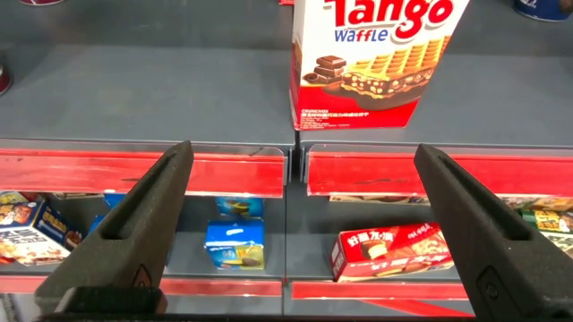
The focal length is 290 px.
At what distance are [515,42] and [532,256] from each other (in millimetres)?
375

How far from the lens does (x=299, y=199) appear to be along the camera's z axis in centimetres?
66.9

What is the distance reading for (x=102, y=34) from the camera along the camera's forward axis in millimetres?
344

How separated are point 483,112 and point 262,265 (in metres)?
0.45

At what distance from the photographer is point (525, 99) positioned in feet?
0.92

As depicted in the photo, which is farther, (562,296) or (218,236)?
(218,236)

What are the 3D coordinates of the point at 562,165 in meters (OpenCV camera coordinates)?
(0.231, 0.005, 0.241)

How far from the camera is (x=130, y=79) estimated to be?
0.967ft

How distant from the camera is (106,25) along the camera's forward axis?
355 millimetres

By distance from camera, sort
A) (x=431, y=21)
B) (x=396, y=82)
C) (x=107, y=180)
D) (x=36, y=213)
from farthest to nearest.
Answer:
(x=36, y=213)
(x=107, y=180)
(x=396, y=82)
(x=431, y=21)

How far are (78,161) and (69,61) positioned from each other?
0.14 metres

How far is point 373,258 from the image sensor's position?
49.2 centimetres

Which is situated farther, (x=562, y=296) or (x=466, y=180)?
(x=466, y=180)

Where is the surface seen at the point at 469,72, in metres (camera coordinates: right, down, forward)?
(0.194, -0.092, 0.304)

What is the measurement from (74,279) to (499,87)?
0.36 metres

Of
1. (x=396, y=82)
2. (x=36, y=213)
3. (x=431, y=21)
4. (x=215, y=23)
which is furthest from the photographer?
(x=36, y=213)

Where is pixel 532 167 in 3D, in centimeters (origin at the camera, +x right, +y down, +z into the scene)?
(20.7, 0.7, 24.2)

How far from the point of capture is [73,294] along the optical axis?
0.06 meters

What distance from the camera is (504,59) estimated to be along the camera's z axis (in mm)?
319

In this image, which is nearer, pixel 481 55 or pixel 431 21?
pixel 431 21

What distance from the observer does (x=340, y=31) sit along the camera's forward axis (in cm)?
17.9

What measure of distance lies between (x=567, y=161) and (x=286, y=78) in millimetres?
253

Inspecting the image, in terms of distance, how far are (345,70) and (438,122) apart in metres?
0.12
